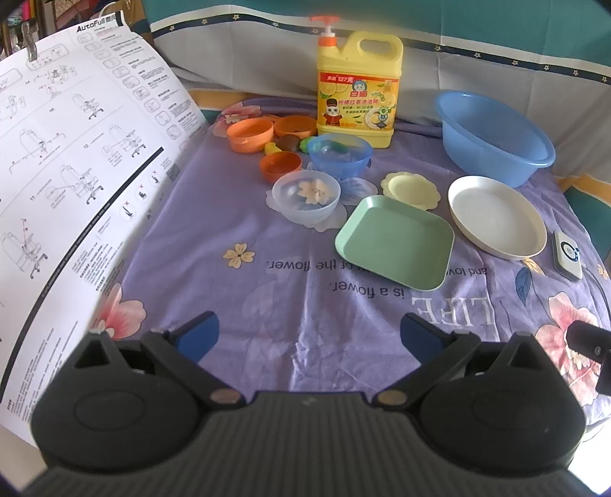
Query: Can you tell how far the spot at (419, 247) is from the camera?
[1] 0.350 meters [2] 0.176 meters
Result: 1
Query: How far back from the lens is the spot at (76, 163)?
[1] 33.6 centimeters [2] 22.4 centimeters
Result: 1
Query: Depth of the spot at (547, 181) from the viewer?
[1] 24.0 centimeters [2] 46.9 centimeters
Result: 2
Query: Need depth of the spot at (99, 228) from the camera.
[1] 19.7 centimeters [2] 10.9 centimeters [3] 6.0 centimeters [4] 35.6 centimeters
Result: 4
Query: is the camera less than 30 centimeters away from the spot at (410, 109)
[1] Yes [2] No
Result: 2
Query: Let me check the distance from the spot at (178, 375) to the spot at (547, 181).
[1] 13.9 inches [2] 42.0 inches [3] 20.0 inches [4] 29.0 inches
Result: 4
